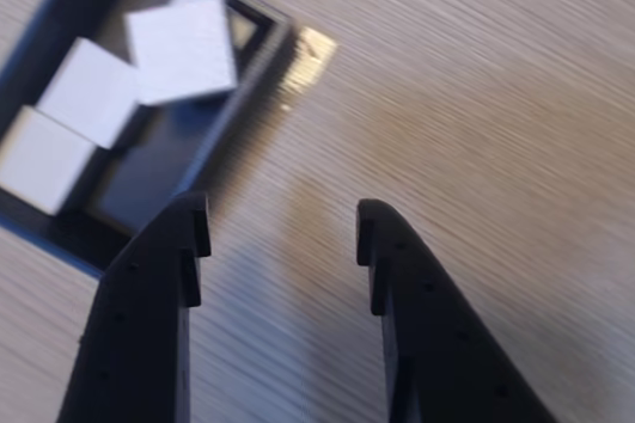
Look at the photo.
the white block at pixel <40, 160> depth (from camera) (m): 0.190
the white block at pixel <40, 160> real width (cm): 3.9
